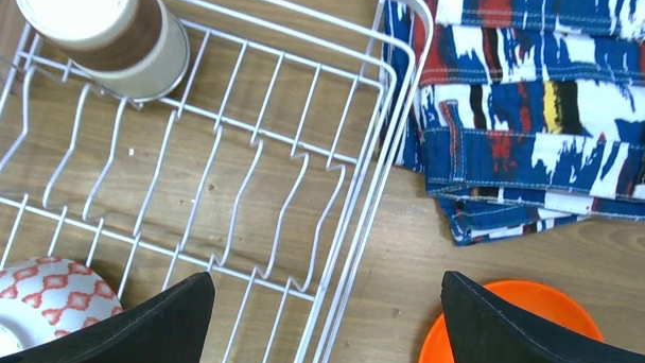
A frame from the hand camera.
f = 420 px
**Question:** Relative to where the hand is now, is the blue-red patterned cloth located at 541,87 left or right?
**Answer:** right

**Question:** is the red-white patterned bowl located at 42,299 left of the jaws
**Answer:** yes

**Question:** What forward distance along the gripper's pointing direction separates the fingertips from the tan-brown cup located at 101,23? Roughly is fine.
**Answer:** around 15 cm

**Question:** Determine if the tan-brown cup located at 101,23 is positioned left of the end effector.
**Answer:** yes

**Question:** What forward distance along the gripper's pointing direction separates the fingertips from the blue-red patterned cloth located at 541,87? Roughly is fine.
**Answer:** around 19 cm

